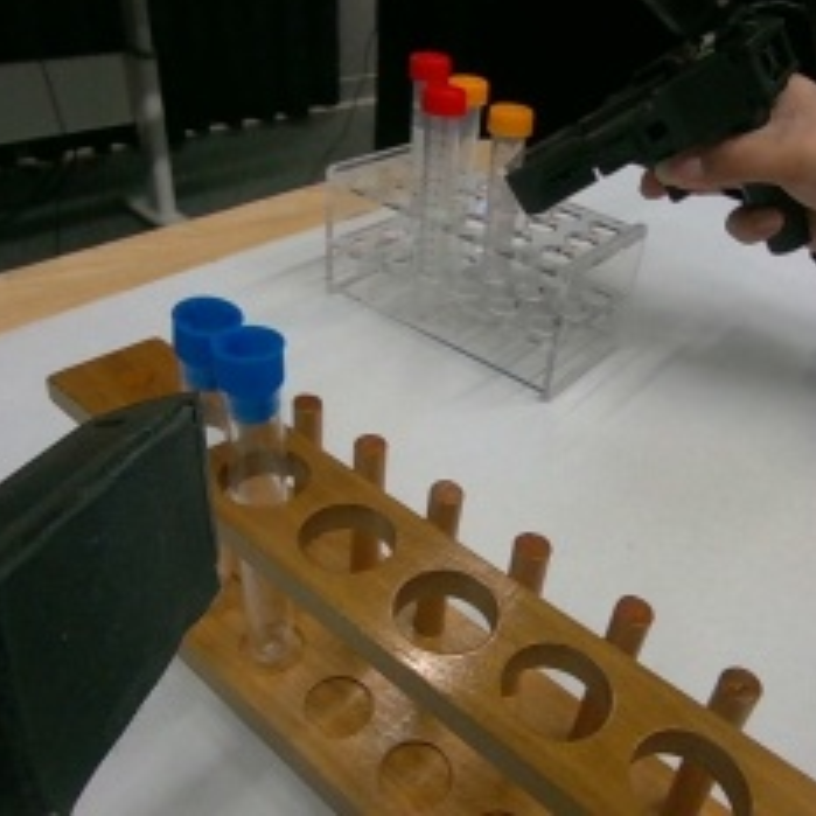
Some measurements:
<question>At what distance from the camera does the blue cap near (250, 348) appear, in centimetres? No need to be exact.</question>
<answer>18</answer>
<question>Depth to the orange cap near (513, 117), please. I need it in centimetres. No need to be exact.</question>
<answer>36</answer>
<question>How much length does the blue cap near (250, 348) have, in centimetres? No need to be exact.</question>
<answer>2</answer>
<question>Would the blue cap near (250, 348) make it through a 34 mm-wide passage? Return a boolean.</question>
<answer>true</answer>
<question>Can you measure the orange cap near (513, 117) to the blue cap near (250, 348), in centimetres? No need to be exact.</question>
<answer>23</answer>
